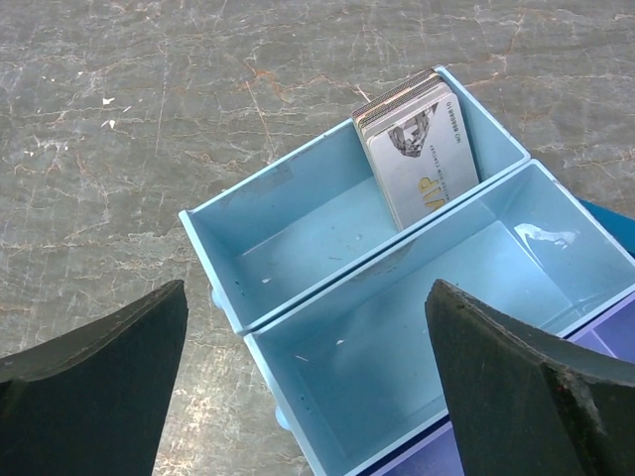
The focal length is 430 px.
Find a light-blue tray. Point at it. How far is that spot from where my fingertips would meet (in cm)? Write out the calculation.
Where the fingertips would meet: at (305, 287), depth ≈ 15.0 cm
Light-blue tray: at (518, 245), depth ≈ 26.4 cm
Forward = object depth - fingertip depth = 26.4 - 15.0 = 11.4 cm
Right of the fingertips ≈ 13.0 cm
Down from the fingertips ≈ -1.3 cm
Distance = sqrt(forward^2 + right^2 + down^2) = sqrt(11.4^2 + 13.0^2 + (-1.3)^2) = 17.3 cm
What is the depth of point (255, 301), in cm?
26.7
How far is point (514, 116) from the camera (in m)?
0.30
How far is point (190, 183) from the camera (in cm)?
32.1
